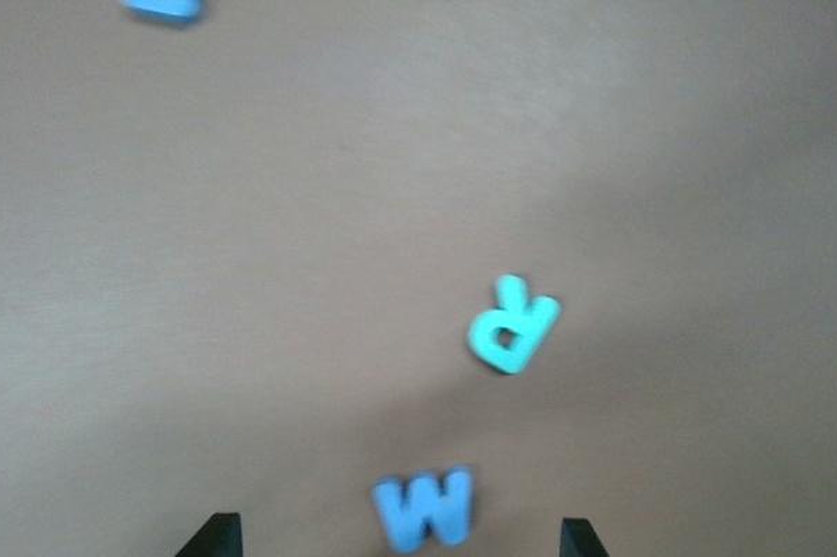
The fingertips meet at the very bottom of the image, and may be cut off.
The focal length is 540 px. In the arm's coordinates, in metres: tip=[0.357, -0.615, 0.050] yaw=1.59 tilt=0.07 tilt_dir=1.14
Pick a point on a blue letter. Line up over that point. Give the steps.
Blue letter: pixel (421, 507)
Where the gripper would land: (401, 473)
Gap right in the image ≈ 0.008 m
Gap up in the image ≈ -0.013 m
Image right, in the arm's axes = (cos(yaw), sin(yaw)) = (cos(1.59), sin(1.59)) = (-0.019, 1.000)
Image up, in the arm's axes = (-sin(yaw), cos(yaw)) = (-1.000, -0.019)
Move = gap right × image right + gap up × image up = 0.008 × (-0.019, 1.000) + (-0.013) × (-1.000, -0.019) = (0.013, 0.008) m
Target = tip + move = (0.357, -0.615) + (0.013, 0.008) = (0.370, -0.607) m
Length of the move = √(0.013² + 0.008²) = 0.015 m
Lined up already (within 0.02 m)? 0.015 < 0.02, so yes
